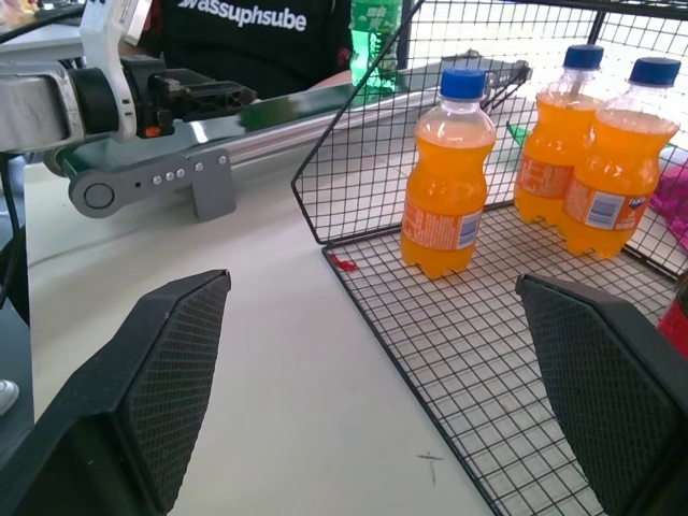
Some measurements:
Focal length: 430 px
<question>So how far away from us is pixel x=263, y=485 in this picture?
1) 22.1 cm
2) 13.7 cm</question>
<answer>1</answer>
<question>Depth to pixel x=442, y=119, please.
1) 6.5 cm
2) 29.4 cm
3) 13.8 cm</question>
<answer>2</answer>
<question>Guess how far pixel x=23, y=76 is from the lens.
1) 16.4 cm
2) 28.8 cm</question>
<answer>2</answer>
<question>Tell which is farther away: pixel x=269, y=460 or pixel x=43, y=132.
1) pixel x=43, y=132
2) pixel x=269, y=460</question>
<answer>1</answer>
